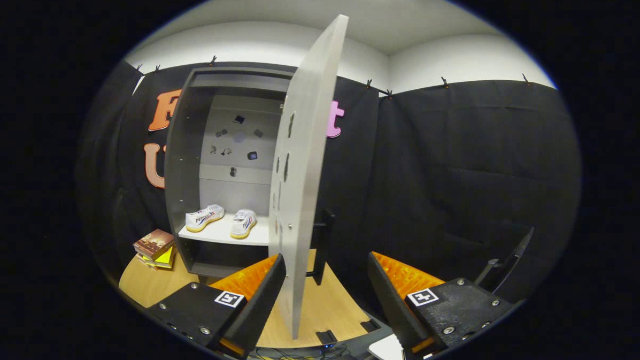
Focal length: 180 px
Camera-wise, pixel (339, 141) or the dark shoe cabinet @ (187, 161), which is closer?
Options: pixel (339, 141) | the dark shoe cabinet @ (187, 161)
the dark shoe cabinet @ (187, 161)
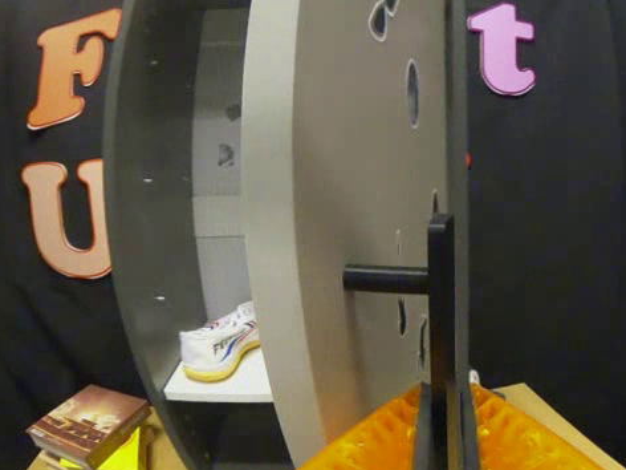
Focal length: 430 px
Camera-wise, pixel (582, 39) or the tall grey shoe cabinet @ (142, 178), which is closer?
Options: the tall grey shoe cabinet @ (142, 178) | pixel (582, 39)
the tall grey shoe cabinet @ (142, 178)
